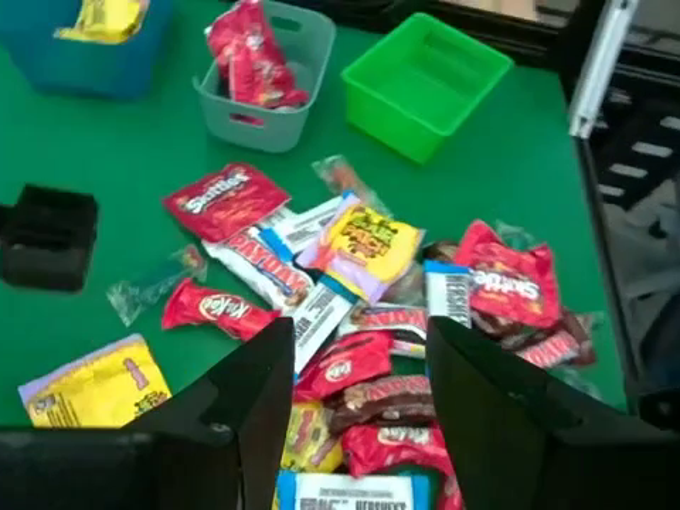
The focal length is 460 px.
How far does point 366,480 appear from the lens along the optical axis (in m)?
0.272

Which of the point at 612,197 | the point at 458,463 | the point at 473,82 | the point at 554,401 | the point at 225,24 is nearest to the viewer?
the point at 554,401

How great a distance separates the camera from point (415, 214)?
414 mm

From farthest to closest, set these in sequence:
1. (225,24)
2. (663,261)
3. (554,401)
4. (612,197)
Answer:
(663,261)
(612,197)
(225,24)
(554,401)

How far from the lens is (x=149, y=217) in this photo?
36.0cm

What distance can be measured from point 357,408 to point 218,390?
0.235 metres

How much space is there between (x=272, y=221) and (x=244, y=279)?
0.058 metres

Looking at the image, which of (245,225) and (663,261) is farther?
(663,261)

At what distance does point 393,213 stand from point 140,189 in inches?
8.54

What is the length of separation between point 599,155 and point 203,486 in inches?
28.62

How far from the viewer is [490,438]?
0.244ft

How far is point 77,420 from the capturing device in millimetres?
266

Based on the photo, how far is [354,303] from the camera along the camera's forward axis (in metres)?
0.342

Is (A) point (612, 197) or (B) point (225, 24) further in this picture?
(A) point (612, 197)

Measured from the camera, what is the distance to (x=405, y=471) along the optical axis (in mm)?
299

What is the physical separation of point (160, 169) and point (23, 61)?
15.5 centimetres

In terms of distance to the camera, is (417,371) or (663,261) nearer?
(417,371)

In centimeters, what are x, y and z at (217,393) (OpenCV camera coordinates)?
(-1.8, 2.1, 6.7)

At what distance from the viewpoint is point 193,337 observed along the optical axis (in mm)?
316

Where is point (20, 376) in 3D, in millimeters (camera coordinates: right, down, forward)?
(-209, 79, 280)

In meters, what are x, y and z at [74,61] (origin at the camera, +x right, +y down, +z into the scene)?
(-0.231, -0.169, 0.380)

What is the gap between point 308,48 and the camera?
46.9cm

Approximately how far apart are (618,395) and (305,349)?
9.52 inches
